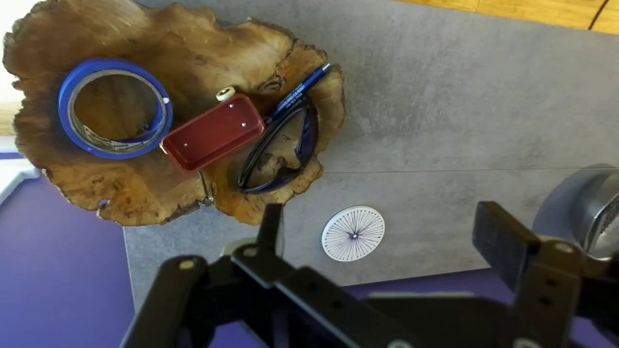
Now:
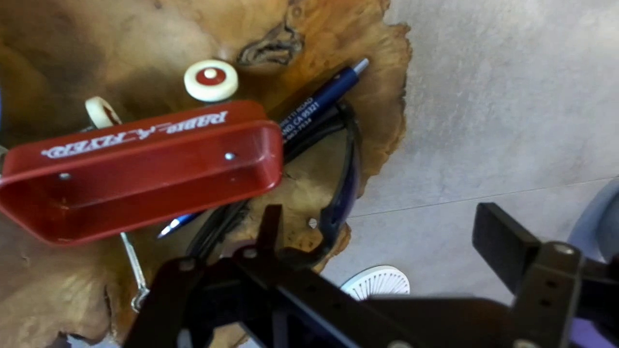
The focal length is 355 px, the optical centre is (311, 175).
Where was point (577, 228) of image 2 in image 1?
[547, 206]
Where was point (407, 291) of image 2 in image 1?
[382, 226]
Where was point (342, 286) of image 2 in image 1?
[336, 214]
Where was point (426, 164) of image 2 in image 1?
[391, 145]
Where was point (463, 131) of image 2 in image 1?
[418, 127]
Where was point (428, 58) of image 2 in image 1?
[387, 85]
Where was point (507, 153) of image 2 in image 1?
[459, 142]
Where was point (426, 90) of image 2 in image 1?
[387, 102]
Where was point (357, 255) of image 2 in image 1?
[346, 196]
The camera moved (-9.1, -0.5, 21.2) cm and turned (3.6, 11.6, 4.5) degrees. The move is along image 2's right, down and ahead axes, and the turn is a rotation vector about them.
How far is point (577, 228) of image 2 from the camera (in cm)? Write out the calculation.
Same point in image 1: (547, 206)
Lens distortion: small
With the camera's turn undone = (547, 206) rotated by (-3.6, -11.6, -4.5) degrees = (458, 210)
Disparity in x = 458 - 577 = -119 px
Pixels from centre = 458 - 311 = 147 px
Depth = (focal length * move right - pixels from centre * move ahead) / disparity = (355 * (-9.1) - 147 * 21.2) / (-119) = (-3230.5 - 3116.4) / (-119) = -6346.9 / (-119) = 53.3 cm
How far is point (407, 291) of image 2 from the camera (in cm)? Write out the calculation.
Same point in image 1: (382, 226)
Lens distortion: small
With the camera's turn undone = (382, 226) rotated by (-3.6, -11.6, -4.5) degrees = (314, 245)
Disparity in x = 314 - 407 = -93 px
Pixels from centre = 314 - 311 = 3 px
Depth = (focal length * move right - pixels from centre * move ahead) / disparity = (355 * (-9.1) - 3 * 21.2) / (-93) = (-3230.5 - 63.6) / (-93) = -3294.1 / (-93) = 35.4 cm
